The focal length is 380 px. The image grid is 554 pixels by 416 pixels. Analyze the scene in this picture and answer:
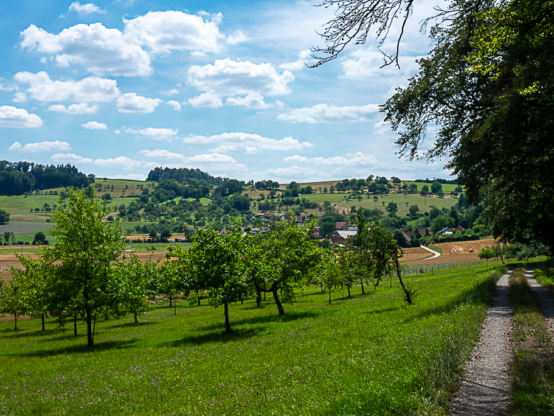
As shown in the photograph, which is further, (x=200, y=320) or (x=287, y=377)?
(x=200, y=320)

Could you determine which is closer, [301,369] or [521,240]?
[301,369]

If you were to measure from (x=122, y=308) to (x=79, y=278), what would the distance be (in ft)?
11.9

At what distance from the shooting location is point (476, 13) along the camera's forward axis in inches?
374

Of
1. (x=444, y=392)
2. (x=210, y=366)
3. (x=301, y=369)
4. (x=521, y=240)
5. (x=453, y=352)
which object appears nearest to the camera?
(x=444, y=392)

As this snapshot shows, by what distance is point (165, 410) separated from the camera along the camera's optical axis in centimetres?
1054

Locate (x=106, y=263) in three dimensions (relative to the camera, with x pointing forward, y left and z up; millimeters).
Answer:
(27072, 12163, -3958)

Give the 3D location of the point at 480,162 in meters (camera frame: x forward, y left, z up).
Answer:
(18.44, -9.99, 2.23)

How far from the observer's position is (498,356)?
1012 centimetres

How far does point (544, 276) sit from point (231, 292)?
113ft

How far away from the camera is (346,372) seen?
9.48m

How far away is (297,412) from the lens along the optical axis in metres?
7.45

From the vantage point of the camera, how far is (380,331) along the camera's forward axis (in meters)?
16.9

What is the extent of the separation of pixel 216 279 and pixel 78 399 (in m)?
13.3

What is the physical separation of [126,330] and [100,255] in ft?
40.7

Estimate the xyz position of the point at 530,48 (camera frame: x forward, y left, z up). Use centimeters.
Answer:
(1459, -984, 618)

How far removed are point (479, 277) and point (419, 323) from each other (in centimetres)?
3095

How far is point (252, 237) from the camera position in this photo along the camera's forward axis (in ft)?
104

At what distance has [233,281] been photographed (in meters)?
25.5

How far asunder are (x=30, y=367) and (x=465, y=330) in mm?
20498

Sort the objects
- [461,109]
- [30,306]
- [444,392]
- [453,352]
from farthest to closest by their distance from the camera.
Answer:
1. [30,306]
2. [461,109]
3. [453,352]
4. [444,392]

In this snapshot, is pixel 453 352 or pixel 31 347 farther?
pixel 31 347

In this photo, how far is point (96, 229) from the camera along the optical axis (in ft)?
87.2
